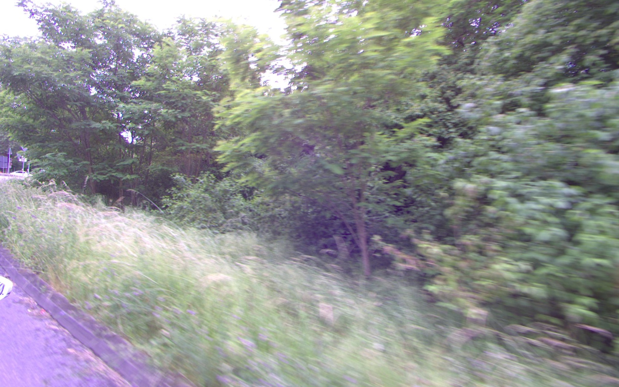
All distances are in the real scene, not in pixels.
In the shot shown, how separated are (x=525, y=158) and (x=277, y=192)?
9.15ft

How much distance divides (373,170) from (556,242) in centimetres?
210

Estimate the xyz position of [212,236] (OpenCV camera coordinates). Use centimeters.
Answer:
(-174, 58, 560)

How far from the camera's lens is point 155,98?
8660mm

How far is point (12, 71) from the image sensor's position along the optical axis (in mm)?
6735

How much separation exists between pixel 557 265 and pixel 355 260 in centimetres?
365

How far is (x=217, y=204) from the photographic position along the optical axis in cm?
724

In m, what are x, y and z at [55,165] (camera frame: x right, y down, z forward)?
(-6.24, -0.85, 7.78)

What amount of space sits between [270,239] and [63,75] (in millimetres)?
6548

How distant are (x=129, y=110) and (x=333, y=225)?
228 inches

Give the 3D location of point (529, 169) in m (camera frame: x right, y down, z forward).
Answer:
(2.17, -0.31, 3.16)

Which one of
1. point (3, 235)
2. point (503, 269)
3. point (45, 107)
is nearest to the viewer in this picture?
point (503, 269)

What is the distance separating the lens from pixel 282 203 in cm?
621

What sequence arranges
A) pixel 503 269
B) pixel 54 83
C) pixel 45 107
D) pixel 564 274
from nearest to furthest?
pixel 503 269
pixel 564 274
pixel 54 83
pixel 45 107

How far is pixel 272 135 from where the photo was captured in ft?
14.3

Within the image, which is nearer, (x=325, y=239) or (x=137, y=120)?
(x=325, y=239)

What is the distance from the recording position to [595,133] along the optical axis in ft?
8.95

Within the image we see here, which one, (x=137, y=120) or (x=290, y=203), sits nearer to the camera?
(x=290, y=203)

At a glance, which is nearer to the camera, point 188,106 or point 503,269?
point 503,269

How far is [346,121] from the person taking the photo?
3.62 metres

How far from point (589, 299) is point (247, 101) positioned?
3.43m

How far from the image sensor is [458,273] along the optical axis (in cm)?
365

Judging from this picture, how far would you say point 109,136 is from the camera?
10.1 metres
